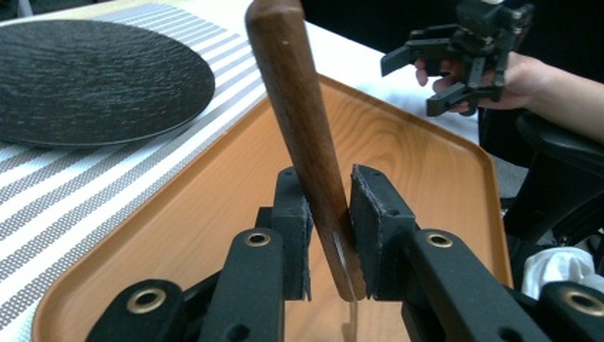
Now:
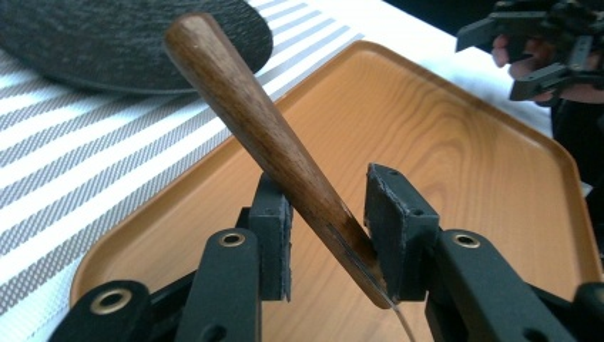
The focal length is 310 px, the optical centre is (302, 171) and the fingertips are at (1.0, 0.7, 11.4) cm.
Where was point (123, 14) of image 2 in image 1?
[74, 72]
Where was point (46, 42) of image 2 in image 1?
[1, 107]
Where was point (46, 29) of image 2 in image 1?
[1, 95]
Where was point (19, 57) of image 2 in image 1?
out of view
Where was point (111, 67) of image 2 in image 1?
[64, 124]
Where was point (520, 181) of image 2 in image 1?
[445, 185]
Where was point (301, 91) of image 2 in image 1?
[241, 127]
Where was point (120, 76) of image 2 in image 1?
[72, 131]
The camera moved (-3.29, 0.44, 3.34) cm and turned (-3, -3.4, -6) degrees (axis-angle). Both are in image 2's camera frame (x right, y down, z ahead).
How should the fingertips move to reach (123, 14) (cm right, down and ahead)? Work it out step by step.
In image 1: (74, 72)
Lens distortion: small
Corrected for the turn = (74, 72) rotated by (3, 3.4, 6) degrees = (109, 36)
Disparity in y = 36 - 14 = 22 px
Pixels from centre = 36 - 171 = -135 px
Depth = (focal length × move down - pixels from centre × move ahead) / disparity = (310 × 0.44 - (-135) × 3.34) / 22 = (136.4 - (-450.9)) / 22 = 587.3 / 22 = 26.7 cm
Right of the camera ≈ -15.6 cm
Down from the camera ≈ -13.6 cm
From the fingertips = (right, down, depth) - fingertips = (-15.6, -13.6, 26.7) - (1.0, 0.7, 11.4) = (-16.6, -14.3, 15.3) cm
Between the fingers? no
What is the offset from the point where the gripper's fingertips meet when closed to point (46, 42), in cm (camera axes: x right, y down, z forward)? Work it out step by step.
In image 1: (1, 107)
Lens distortion: small
Corrected for the turn = (1, 107) rotated by (3, 3.4, 6) degrees = (40, 65)
Disparity in y = 65 - 42 = 23 px
Pixels from centre = 65 - 171 = -106 px
Depth = (focal length × move down - pixels from centre × move ahead) / disparity = (310 × 0.44 - (-106) × 3.34) / 23 = (136.4 - (-354.04)) / 23 = 490.44 / 23 = 21.3 cm
Right of the camera ≈ -17.8 cm
Down from the camera ≈ -9.0 cm
From the fingertips = (right, down, depth) - fingertips = (-17.8, -9.0, 21.3) - (1.0, 0.7, 11.4) = (-18.8, -9.7, 9.9) cm
Between the fingers? no
